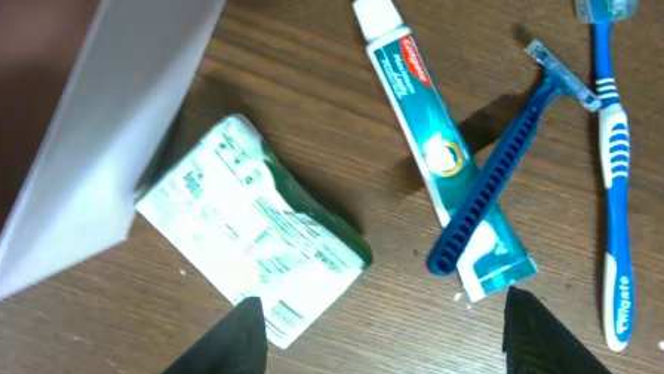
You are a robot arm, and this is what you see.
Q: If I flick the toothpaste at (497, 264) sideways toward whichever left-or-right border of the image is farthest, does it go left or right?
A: left
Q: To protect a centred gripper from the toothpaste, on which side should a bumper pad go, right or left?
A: right
